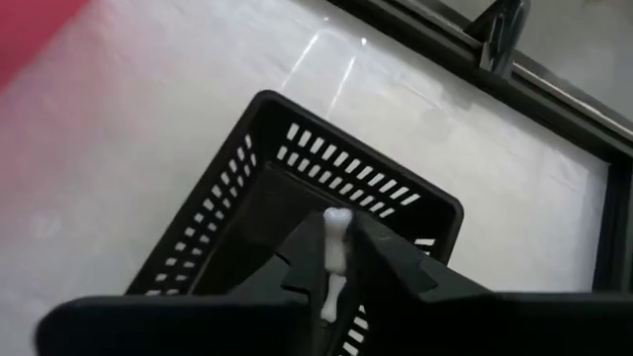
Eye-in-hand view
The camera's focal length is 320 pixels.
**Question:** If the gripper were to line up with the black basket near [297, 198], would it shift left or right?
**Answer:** Left, as far as I can tell.

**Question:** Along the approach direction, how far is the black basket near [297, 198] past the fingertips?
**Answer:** 3.0in ahead.

